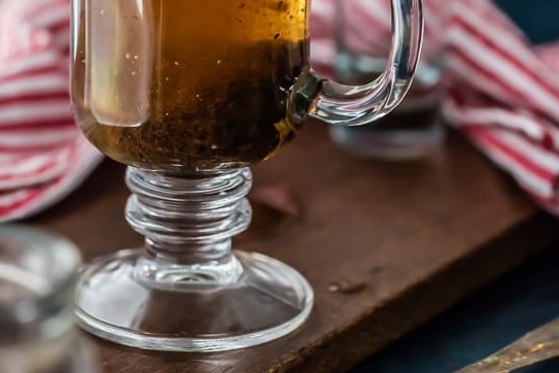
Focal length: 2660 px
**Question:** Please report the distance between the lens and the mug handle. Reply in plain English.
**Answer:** The camera is 0.671 meters from the mug handle.

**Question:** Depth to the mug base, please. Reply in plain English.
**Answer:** 0.684 meters from the camera.

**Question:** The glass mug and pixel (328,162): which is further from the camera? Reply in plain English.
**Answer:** pixel (328,162)

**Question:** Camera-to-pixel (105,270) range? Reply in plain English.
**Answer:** About 0.699 meters.

